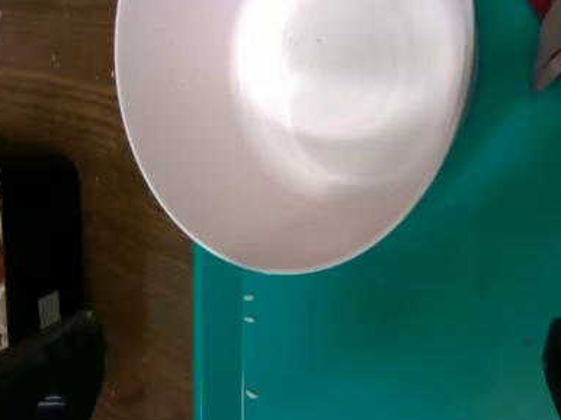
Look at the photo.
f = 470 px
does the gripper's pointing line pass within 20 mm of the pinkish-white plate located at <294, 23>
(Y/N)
N

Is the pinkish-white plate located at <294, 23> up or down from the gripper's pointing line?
In the gripper's own frame, pointing straight at the pinkish-white plate located at <294, 23> requires the gripper to move up.

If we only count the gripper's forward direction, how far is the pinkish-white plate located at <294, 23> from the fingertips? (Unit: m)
The pinkish-white plate located at <294, 23> is 0.105 m ahead.

